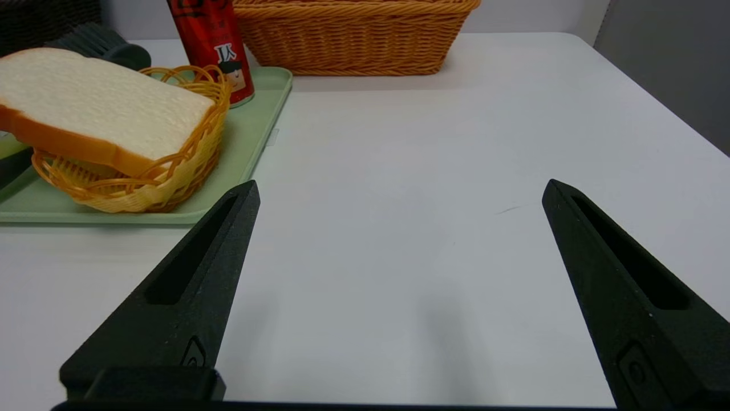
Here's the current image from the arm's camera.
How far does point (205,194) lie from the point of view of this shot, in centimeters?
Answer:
The depth is 28.6 centimeters.
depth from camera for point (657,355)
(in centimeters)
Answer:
Maybe 6.7 centimeters.
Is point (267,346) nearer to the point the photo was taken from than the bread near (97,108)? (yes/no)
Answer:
yes
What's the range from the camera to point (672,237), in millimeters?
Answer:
I'd estimate 241 millimeters.
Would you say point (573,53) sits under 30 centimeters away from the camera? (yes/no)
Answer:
no
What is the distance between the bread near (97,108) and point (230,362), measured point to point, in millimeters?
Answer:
Approximately 202 millimeters.
